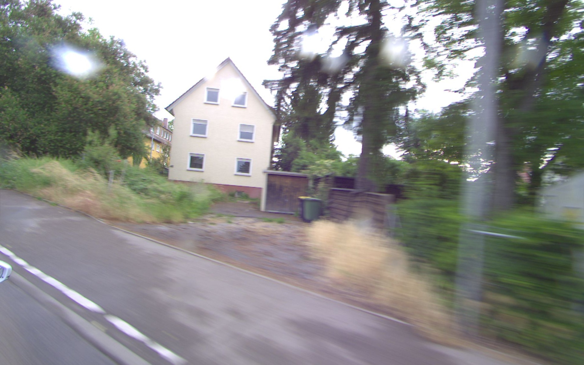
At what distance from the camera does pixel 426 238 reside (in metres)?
4.27

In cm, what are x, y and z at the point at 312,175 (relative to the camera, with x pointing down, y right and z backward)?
(-79, 106, -1650)

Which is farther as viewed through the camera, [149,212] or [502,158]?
[149,212]

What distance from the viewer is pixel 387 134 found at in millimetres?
7307

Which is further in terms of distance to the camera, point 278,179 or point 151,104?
point 151,104

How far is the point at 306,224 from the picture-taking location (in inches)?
492

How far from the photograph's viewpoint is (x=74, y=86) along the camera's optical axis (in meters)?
14.7

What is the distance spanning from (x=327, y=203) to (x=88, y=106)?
12657mm

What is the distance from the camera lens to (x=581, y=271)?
9.75 ft

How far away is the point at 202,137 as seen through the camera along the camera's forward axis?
24.6 meters

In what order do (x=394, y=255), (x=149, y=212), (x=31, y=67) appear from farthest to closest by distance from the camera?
(x=31, y=67)
(x=149, y=212)
(x=394, y=255)

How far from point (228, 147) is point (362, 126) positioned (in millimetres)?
18102

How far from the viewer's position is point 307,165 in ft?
61.8

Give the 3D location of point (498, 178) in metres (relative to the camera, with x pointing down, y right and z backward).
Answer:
(-0.32, 5.47, -8.02)

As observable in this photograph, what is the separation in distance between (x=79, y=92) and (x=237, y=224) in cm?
1092

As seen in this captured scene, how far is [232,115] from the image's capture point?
2481 cm

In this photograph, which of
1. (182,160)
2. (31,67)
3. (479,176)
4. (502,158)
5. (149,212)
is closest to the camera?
(479,176)

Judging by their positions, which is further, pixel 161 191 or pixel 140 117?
pixel 140 117

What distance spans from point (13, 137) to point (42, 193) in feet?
27.5

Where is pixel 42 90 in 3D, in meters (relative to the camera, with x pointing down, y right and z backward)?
(-5.03, -13.11, -15.68)

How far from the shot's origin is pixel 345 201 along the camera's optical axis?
11.5m

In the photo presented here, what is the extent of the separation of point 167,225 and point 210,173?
16.1 meters

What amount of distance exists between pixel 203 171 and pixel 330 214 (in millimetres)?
15209
